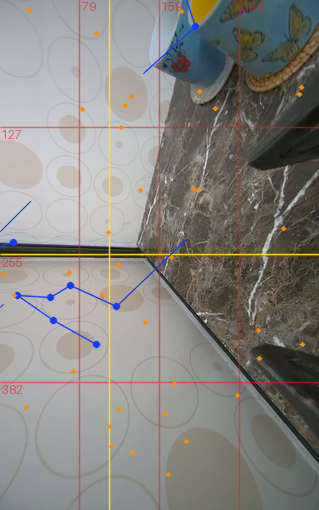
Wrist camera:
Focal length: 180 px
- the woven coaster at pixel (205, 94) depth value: 347 mm
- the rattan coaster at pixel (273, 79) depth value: 242 mm
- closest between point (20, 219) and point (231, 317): point (231, 317)
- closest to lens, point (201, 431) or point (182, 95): point (201, 431)
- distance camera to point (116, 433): 226 mm
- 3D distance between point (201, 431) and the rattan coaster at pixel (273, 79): 493 mm
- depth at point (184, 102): 413 mm
